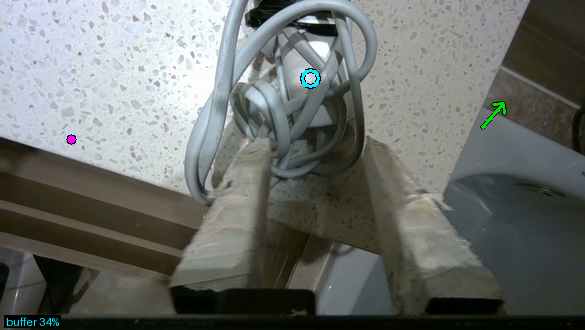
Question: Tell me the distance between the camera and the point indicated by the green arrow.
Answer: 456 millimetres, roughly.

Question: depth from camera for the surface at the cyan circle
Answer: 137 millimetres, roughly.

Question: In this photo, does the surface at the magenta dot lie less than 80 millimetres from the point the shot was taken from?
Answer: No.

